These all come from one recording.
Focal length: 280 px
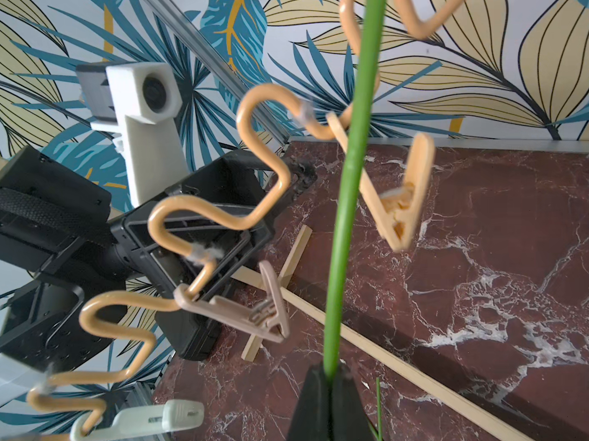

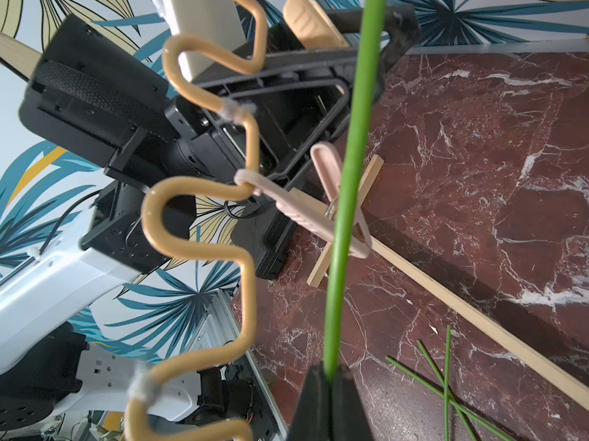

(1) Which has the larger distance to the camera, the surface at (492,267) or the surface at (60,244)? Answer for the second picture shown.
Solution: the surface at (492,267)
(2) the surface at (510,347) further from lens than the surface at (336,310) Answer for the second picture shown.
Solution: yes
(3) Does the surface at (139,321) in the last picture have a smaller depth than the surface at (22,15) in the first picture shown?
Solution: no
